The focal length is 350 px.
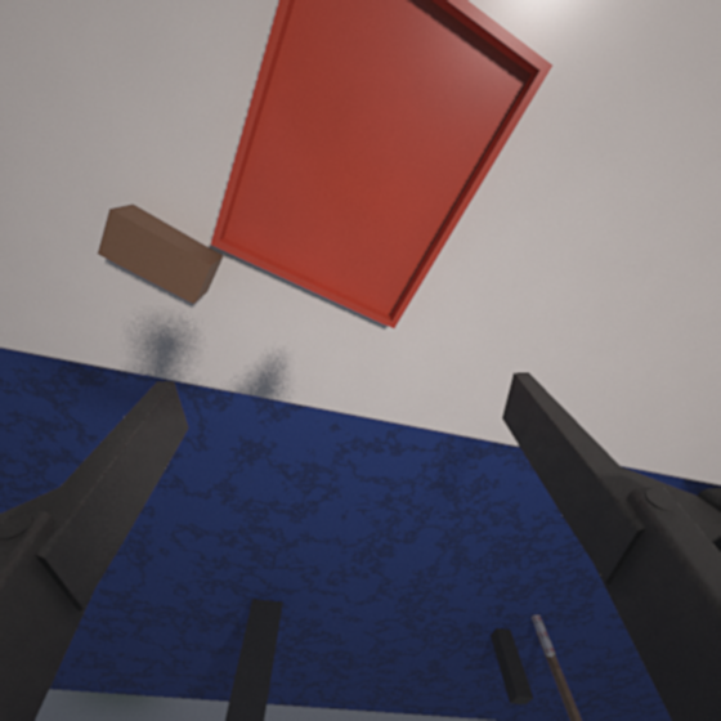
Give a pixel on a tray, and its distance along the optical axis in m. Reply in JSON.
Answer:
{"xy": [371, 143], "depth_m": 0.299}

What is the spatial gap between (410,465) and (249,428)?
0.799 m

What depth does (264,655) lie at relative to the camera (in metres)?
2.096

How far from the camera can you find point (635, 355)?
413 millimetres

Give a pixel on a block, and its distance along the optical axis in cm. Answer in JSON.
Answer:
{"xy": [159, 252], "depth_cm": 30.9}

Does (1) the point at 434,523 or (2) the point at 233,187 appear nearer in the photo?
(2) the point at 233,187

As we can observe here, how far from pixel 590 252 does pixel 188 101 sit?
15.36 inches

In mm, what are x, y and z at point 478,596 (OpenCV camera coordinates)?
(801, 1606, 2382)

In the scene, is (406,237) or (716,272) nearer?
(406,237)

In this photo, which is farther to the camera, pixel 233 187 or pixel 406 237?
pixel 406 237

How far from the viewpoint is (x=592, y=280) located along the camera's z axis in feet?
1.200

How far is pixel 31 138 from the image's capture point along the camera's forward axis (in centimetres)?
29.5

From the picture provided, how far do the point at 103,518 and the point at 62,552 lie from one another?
10 mm

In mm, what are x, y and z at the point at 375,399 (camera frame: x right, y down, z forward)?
(19, 49, 438)

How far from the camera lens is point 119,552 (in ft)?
6.769

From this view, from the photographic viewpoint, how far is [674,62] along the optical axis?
0.278m

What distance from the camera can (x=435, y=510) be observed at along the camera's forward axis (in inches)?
75.66

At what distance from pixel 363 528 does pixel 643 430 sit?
5.845 ft

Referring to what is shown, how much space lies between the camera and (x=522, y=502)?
1.902 m
